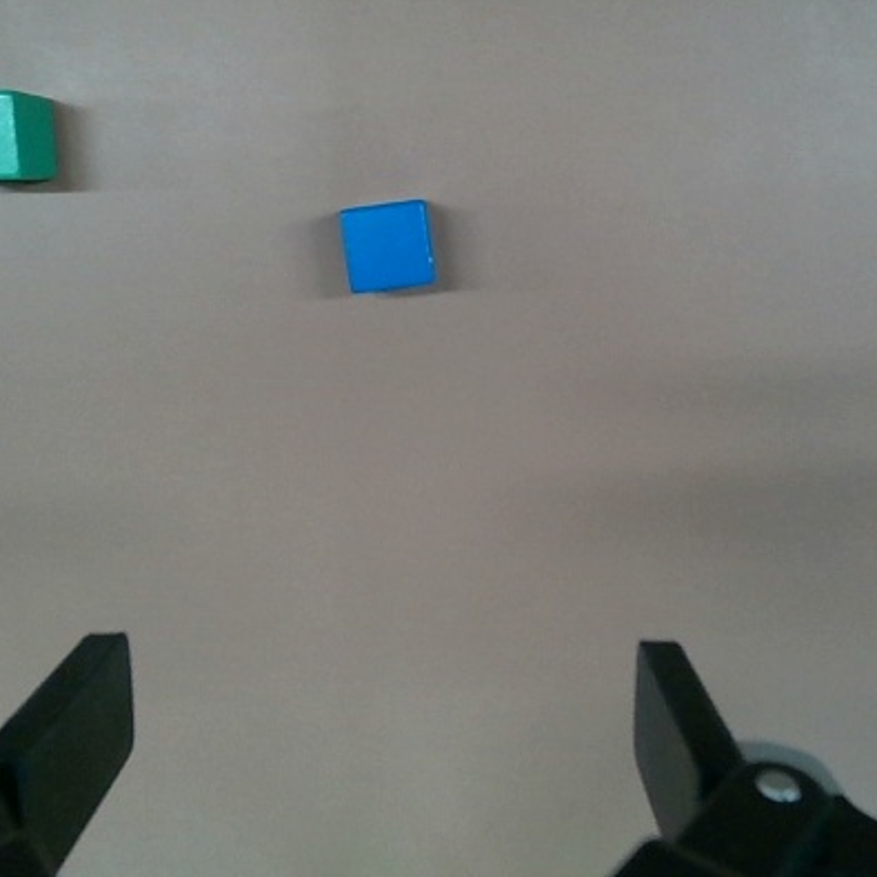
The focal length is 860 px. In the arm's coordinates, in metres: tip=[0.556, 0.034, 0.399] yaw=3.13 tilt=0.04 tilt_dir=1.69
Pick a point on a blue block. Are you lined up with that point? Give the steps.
Blue block: pixel (387, 238)
Going straight down, the gripper lands at: (424, 345)
Gap right in the image ≈ -0.020 m
Gap up in the image ≈ 0.072 m
Image right, in the arm's axes = (cos(yaw), sin(yaw)) = (cos(3.13), sin(3.13)) = (-1.000, 0.012)
Image up, in the arm's axes = (-sin(yaw), cos(yaw)) = (-0.012, -1.000)
Move = gap right * image right + gap up * image up = -0.020 * (-1.000, 0.012) + 0.072 * (-0.012, -1.000) = (0.019, -0.072) m
Target = tip + move = (0.556, 0.034) + (0.019, -0.072) = (0.575, -0.038) m
Length of the move = sqrt(0.019^2 + (-0.072)^2) = 0.074 m
Lined up (within 0.02 m)? 0.074 >= 0.02, so no
